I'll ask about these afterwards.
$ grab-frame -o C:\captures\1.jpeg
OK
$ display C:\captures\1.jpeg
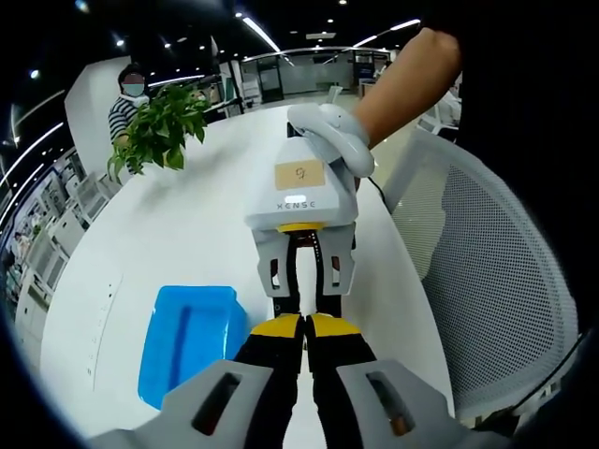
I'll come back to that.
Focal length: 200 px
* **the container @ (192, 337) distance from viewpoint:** 208 millimeters
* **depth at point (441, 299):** 219 millimeters
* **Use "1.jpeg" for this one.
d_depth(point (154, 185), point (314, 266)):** 345 millimeters
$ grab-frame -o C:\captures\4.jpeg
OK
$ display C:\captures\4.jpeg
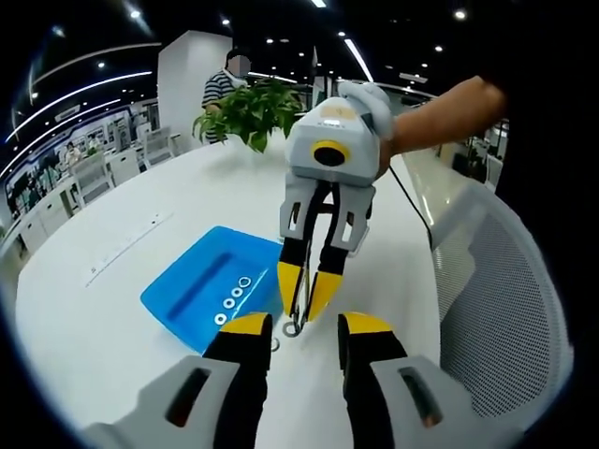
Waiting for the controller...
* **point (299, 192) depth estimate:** 182 millimeters
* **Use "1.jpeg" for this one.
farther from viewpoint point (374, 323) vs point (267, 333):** Point (374, 323)
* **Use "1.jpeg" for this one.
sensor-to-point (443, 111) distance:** 1272 millimeters
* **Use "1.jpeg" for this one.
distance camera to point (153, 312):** 182 millimeters
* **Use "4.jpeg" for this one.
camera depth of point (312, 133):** 123 millimeters
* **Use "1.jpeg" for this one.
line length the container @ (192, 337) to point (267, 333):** 210 millimeters
